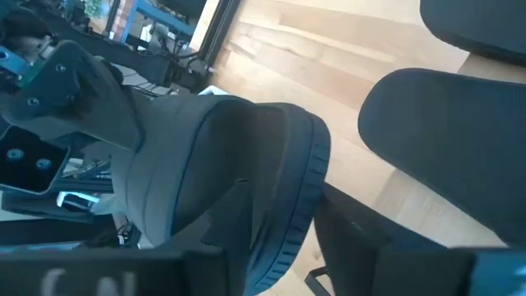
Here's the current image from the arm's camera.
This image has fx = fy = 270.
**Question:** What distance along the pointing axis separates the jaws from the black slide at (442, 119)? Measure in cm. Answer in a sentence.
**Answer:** Ignoring sideways offset, the black slide at (442, 119) is ahead of the fingertips along the approach axis by 7.7 cm.

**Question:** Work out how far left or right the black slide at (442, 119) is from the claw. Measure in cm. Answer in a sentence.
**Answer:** Seen from the wrist camera, the black slide at (442, 119) is offset from the fingertips by 11.1 cm right.

